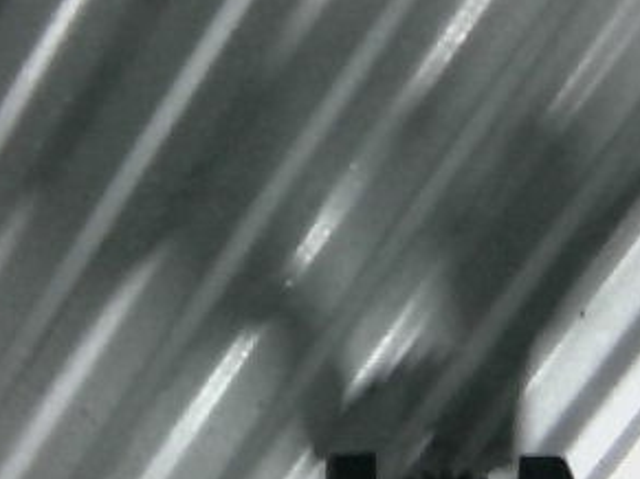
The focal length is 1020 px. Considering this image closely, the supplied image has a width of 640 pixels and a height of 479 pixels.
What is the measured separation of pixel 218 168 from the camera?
0.158 meters

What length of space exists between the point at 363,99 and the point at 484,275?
0.111 feet

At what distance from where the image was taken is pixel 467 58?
5.94 inches

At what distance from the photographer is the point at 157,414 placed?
170mm

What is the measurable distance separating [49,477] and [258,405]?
0.037 metres

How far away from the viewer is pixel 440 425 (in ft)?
0.551

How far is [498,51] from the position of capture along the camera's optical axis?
0.150 m

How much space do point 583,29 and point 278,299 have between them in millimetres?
63

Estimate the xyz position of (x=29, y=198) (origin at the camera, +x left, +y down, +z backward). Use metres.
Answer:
(0.045, -0.006, -0.161)

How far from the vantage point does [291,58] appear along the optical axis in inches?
6.00

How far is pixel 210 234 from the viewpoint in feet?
0.527

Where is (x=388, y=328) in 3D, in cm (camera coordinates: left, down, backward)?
(-1.1, 1.4, -16.4)

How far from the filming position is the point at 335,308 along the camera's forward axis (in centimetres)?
16.3

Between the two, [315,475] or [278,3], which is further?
[315,475]

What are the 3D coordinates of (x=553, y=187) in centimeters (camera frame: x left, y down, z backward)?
(-3.6, -0.8, -15.6)

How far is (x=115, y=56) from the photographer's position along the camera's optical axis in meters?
0.154

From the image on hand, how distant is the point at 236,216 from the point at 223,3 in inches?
1.29

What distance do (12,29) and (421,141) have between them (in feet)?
0.209

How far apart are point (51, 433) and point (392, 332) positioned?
5.8 centimetres

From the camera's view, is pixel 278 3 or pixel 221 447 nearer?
pixel 278 3
